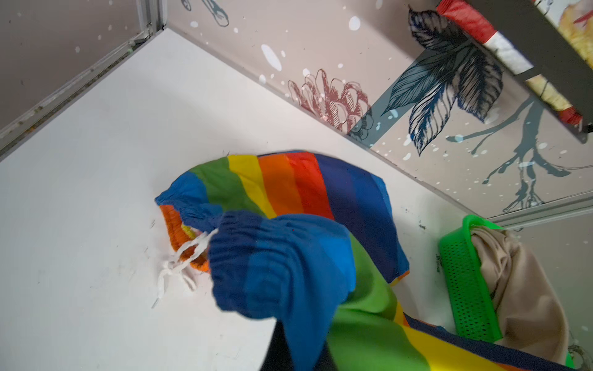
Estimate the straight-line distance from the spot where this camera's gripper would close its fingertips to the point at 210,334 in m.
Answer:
0.264

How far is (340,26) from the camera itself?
1.421 ft

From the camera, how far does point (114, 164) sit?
314mm

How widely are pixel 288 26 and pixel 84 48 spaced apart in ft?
1.266

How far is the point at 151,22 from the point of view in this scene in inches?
18.66

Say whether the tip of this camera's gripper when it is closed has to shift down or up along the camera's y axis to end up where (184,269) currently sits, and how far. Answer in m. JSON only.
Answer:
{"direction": "down", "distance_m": 0.068}

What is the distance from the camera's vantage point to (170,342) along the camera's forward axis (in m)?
0.263

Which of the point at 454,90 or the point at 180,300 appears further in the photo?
the point at 454,90

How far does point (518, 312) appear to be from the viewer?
373mm

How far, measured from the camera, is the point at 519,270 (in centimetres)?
39.9

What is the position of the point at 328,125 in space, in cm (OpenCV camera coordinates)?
(9.6, -15.3, 61.2)

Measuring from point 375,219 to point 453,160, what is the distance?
349mm

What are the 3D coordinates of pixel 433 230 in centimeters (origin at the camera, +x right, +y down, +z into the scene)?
(39.3, 13.3, 59.2)

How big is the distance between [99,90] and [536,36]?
62.5cm

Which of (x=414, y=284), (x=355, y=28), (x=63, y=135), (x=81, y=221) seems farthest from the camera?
(x=414, y=284)

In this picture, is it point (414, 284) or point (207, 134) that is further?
point (414, 284)

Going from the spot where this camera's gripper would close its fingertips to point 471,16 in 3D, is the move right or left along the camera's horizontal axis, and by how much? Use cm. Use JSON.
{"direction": "right", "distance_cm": 21.8}

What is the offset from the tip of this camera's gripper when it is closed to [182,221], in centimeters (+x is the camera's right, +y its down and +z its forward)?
(-15.6, 0.1, 19.4)

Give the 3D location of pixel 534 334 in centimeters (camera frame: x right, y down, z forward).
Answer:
(41.3, 24.8, 35.9)

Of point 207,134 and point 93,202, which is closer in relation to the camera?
point 93,202

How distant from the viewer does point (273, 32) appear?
0.467 metres

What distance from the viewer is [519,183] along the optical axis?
0.629m

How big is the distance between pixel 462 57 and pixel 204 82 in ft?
1.785

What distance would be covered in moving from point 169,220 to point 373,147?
57.0 cm

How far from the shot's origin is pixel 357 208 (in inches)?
18.89

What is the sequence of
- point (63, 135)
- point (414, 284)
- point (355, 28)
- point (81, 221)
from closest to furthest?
point (81, 221) < point (63, 135) < point (355, 28) < point (414, 284)
